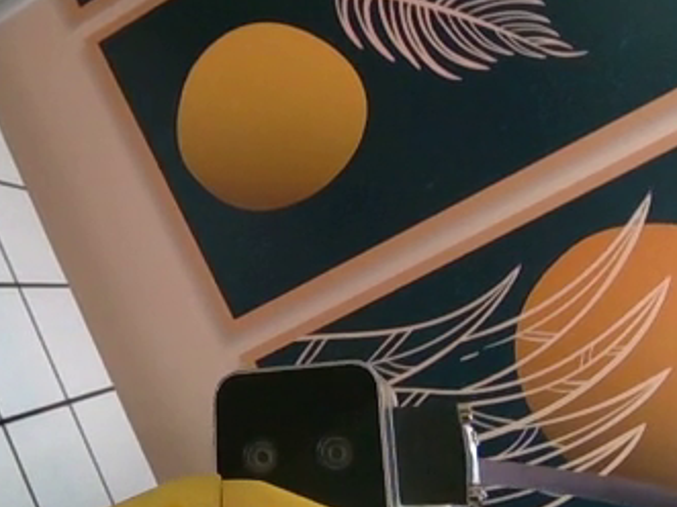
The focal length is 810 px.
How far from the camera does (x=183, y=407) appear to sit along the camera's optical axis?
74.3 centimetres

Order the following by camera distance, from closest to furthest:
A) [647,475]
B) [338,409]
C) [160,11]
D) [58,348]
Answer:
[338,409]
[58,348]
[647,475]
[160,11]

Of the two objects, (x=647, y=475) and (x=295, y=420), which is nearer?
(x=295, y=420)

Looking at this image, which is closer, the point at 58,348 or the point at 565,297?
the point at 58,348

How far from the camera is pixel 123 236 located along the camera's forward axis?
2.489ft

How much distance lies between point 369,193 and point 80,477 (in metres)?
0.347

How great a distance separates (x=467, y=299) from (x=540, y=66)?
0.211m

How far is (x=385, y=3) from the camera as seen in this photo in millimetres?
744

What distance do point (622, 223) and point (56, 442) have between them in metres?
0.486

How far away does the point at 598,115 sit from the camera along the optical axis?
71.7 centimetres

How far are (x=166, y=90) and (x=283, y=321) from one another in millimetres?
249

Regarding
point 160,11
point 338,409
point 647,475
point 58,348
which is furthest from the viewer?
point 160,11

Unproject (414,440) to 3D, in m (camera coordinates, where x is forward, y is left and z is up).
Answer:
(0.194, -0.017, -0.043)

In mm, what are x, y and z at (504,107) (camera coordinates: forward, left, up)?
(727, -141, 127)

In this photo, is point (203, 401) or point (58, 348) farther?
point (203, 401)

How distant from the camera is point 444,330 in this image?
724mm

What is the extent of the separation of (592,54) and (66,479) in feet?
1.792

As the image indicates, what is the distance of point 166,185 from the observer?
0.759m

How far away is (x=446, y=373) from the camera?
0.722m

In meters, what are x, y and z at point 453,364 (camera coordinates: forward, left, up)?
(0.722, -0.095, -0.095)

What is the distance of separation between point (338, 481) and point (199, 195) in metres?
0.591

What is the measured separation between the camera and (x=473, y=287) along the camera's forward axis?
2.373 feet

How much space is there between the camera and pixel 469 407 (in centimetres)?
71.8
